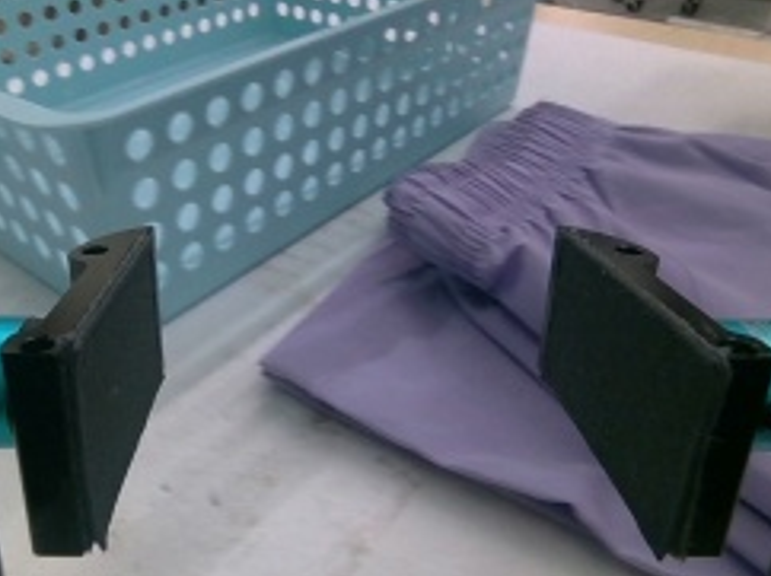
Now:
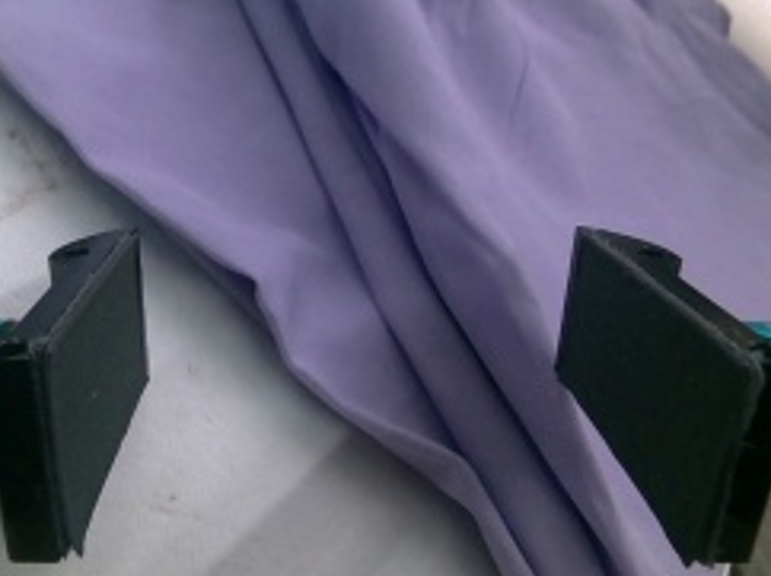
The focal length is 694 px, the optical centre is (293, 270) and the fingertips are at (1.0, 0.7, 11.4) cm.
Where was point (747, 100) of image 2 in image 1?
out of view
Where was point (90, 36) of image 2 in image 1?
[401, 383]
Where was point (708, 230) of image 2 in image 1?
out of view
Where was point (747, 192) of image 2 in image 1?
out of view
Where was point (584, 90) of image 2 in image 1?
[750, 272]
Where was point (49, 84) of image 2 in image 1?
[394, 422]
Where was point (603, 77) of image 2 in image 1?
[762, 255]
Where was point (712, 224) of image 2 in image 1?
out of view
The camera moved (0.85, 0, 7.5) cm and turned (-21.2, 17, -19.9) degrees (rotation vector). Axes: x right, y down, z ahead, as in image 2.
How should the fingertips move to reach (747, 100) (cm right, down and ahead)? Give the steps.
In image 1: out of view, so can't triangulate
Depth by eye ≈ 22.8 cm
Right of the camera ≈ 15.1 cm
Down from the camera ≈ -5.7 cm
Offset = (right, down, depth) − fingertips = (15.1, -5.7, 22.8) − (1.0, 0.7, 11.4) = (14.1, -6.4, 11.4) cm
Between the fingers? no
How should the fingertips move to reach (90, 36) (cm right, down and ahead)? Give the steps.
In image 1: (401, 383)
Lens distortion: small
With the camera's turn undone = (401, 383) rotated by (21.2, -17, 19.9) degrees = (195, 120)
Shift in x = 195 − 90 = 105 px
Pixels from centre = 195 − 293 = -98 px
Depth = (focal length × move right − pixels from centre × move ahead) / shift = (694 × 0.85 − (-98) × 7.5) / 105 = (589.9 − (-735)) / 105 = 1324.9 / 105 = 12.6 cm
Right of the camera = (x − centre x) × depth / focal length = (90 − 293) × 12.6 / 694 = -3.7 cm
Down from the camera = (y − centre y) × depth / focal length = (36 − 270) × 12.6 / 694 = -4.2 cm
Offset = (right, down, depth) − fingertips = (-3.7, -4.2, 12.6) − (1.0, 0.7, 11.4) = (-4.7, -4.9, 1.2) cm
Between the fingers? no
